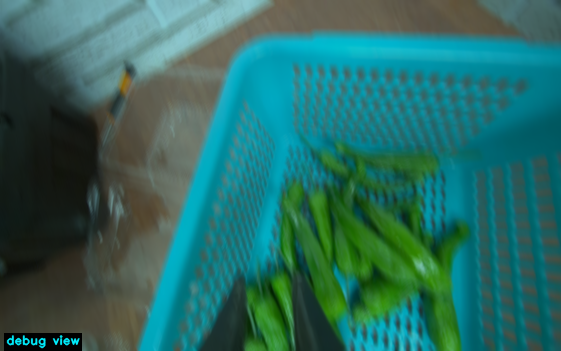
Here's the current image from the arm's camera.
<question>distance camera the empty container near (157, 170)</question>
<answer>26.7 cm.</answer>
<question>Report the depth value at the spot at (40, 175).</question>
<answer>20.2 cm.</answer>
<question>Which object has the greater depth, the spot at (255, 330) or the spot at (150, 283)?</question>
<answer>The spot at (150, 283).</answer>
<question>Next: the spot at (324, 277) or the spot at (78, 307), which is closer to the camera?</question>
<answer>The spot at (324, 277).</answer>
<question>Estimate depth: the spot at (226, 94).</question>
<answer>15.4 cm.</answer>
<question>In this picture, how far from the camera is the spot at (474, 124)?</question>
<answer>16.1 cm.</answer>
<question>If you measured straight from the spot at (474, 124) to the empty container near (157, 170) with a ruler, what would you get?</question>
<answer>34.0 cm.</answer>
